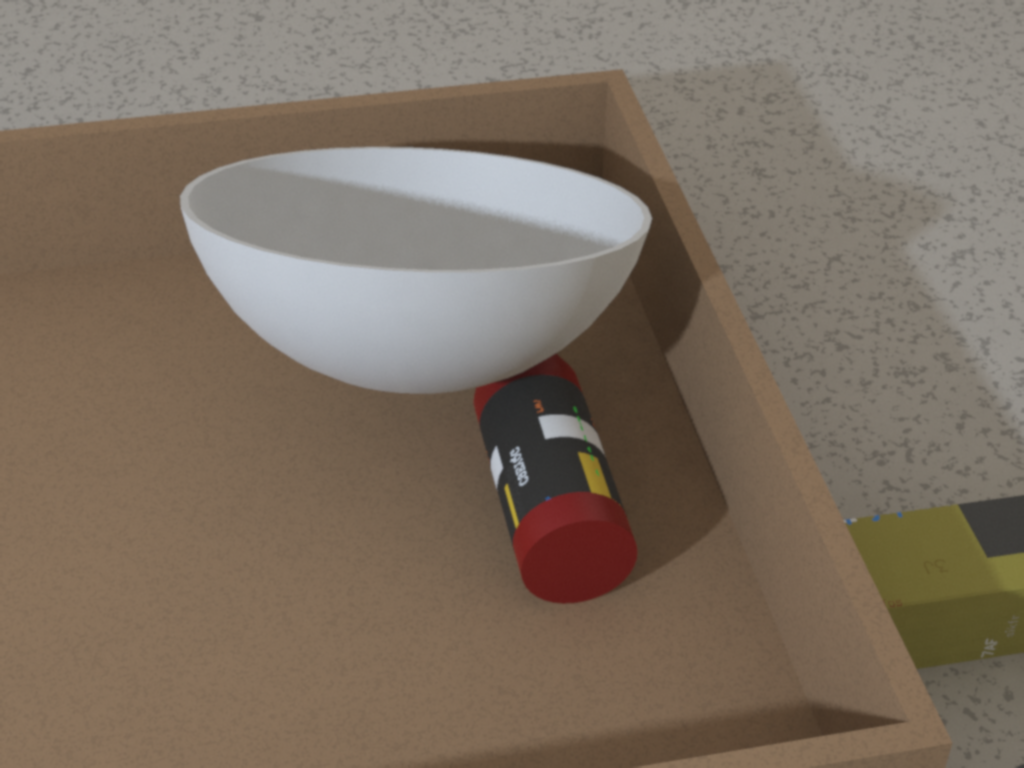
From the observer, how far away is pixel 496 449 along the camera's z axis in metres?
0.655

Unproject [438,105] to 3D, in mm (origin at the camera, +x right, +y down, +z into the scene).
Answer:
(-34, -130, 777)

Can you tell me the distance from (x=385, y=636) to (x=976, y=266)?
1.180 feet

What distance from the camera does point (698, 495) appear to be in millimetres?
681

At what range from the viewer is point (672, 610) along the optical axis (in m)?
0.634

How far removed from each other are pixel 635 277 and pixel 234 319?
187 millimetres

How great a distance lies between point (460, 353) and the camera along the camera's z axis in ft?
1.950

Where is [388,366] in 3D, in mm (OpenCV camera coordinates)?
(-45, -6, 601)

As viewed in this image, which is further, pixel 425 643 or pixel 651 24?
pixel 651 24

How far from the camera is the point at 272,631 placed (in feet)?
2.050

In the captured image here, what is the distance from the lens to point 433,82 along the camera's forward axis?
929 mm

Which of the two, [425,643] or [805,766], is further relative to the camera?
[425,643]

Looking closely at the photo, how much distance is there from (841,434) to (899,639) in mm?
193

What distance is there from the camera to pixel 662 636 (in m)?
0.624

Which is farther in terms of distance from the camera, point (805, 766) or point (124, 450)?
point (124, 450)

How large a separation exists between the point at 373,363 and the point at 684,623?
0.505 ft

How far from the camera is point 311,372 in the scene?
73.7 centimetres
